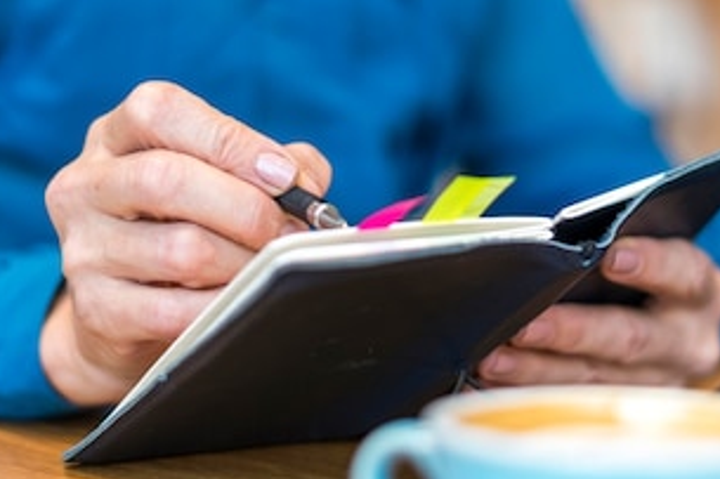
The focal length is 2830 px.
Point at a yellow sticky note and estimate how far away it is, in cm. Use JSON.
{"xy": [466, 197], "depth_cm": 87.7}
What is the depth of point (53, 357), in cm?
95.3
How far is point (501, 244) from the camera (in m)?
0.81
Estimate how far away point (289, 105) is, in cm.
122.5
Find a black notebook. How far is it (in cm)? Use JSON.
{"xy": [390, 319], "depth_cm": 83.1}
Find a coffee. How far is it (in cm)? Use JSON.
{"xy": [629, 418], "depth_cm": 71.3}
